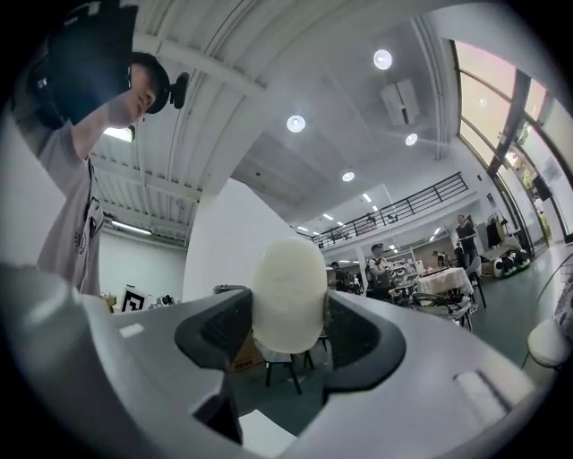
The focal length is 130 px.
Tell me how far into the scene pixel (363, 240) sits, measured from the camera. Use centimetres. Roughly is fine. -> approximately 539 cm
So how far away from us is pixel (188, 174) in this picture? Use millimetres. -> approximately 1724 mm
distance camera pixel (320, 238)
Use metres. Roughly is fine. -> approximately 7.66 m
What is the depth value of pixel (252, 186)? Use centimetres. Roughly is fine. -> approximately 667 cm
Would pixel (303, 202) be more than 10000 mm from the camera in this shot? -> no
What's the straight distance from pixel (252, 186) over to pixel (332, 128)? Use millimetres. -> approximately 4534 mm
